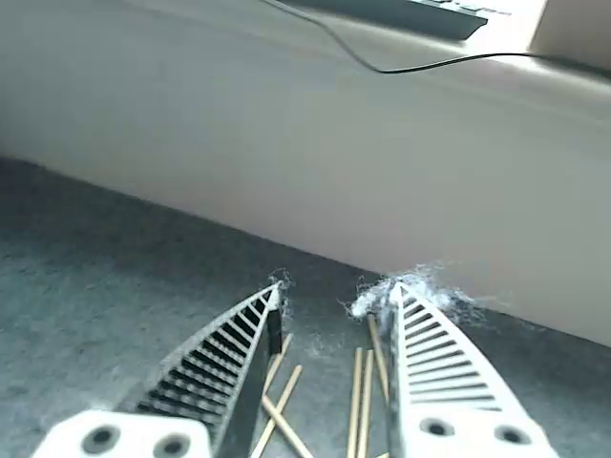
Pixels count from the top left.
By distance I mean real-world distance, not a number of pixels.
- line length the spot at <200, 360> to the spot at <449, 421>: 5.5 cm
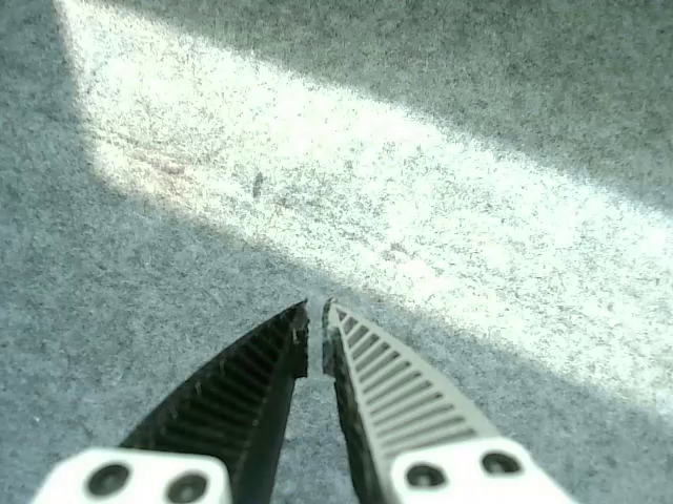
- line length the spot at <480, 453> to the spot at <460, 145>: 17.0 cm
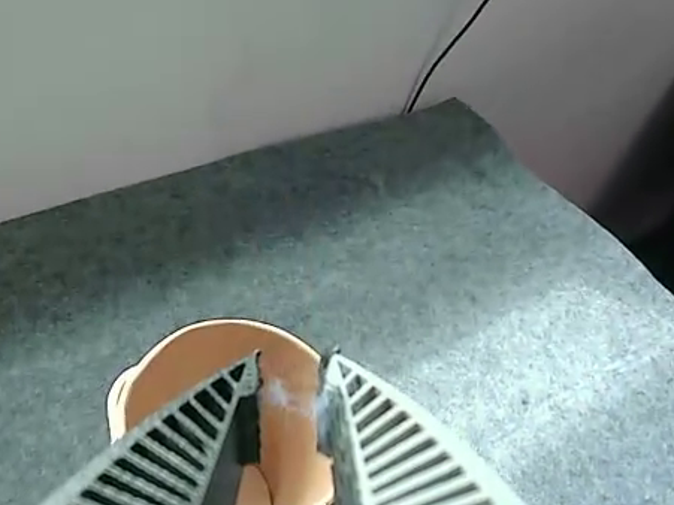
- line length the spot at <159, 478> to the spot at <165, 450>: 0.7 cm
